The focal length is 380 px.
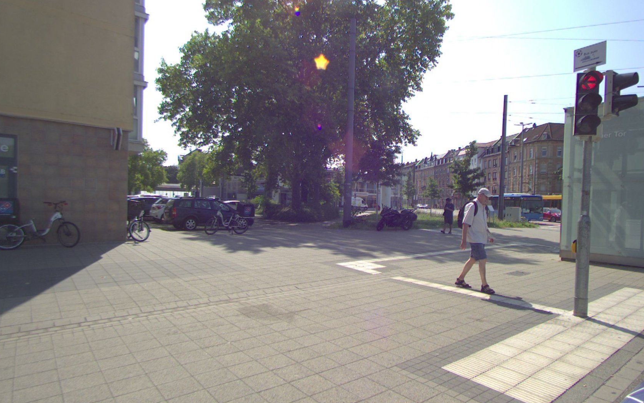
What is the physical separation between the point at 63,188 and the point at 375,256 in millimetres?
8807

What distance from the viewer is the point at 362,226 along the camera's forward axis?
18.9 metres

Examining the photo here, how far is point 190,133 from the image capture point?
31393mm

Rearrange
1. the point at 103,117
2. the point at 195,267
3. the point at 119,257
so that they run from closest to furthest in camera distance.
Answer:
the point at 195,267
the point at 119,257
the point at 103,117

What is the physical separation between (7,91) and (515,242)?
55.5 feet

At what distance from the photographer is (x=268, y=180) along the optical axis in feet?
119

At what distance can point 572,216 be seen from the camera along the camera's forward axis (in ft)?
34.5

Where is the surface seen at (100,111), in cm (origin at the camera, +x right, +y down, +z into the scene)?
(-637, -249, 1119)

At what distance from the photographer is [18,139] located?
10160 mm

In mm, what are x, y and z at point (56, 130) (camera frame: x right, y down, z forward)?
(-7266, -1848, 10657)

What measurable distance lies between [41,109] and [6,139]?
44.1 inches

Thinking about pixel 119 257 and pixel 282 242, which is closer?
pixel 119 257

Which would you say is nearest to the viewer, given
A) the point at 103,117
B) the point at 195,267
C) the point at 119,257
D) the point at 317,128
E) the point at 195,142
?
the point at 195,267

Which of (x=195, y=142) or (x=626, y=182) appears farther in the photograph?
(x=195, y=142)

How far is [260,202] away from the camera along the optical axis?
42110 millimetres

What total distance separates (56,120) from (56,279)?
19.2ft

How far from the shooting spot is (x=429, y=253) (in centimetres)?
1086

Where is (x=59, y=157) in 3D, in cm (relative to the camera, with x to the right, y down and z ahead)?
(-722, -117, 1072)

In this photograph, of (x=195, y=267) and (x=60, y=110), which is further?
(x=60, y=110)

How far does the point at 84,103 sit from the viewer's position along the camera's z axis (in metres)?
11.0

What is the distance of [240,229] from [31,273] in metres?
10.8

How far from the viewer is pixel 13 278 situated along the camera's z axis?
678 centimetres

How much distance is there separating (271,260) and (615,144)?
934 cm
